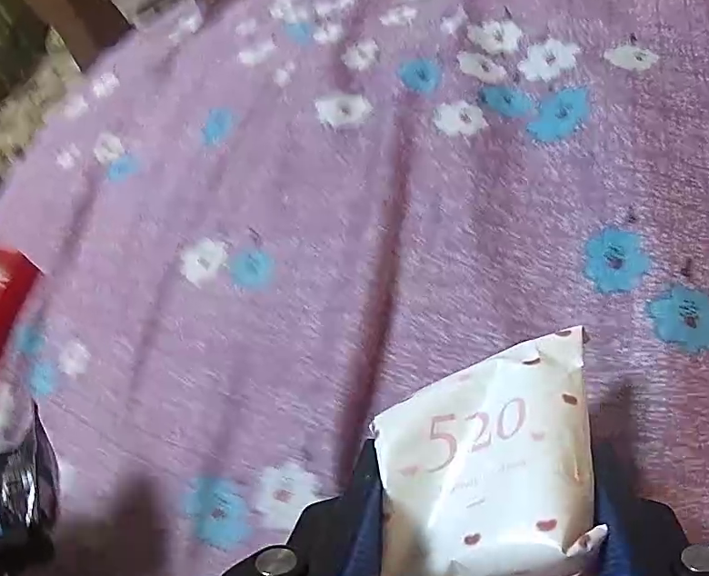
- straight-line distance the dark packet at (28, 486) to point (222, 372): 84 millimetres
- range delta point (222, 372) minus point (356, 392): 31 millimetres
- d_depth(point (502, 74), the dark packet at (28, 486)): 69 millimetres
